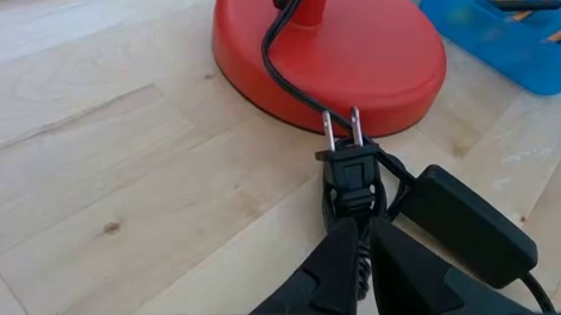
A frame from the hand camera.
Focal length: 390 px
the spot at pixel [511, 256] camera distance: 0.15m
camera range to the spot at pixel [497, 137]: 0.23m
the spot at pixel [434, 239]-the spot at pixel [39, 43] closer to camera: the spot at pixel [434, 239]
the spot at pixel [307, 213] range from camera: 0.17m
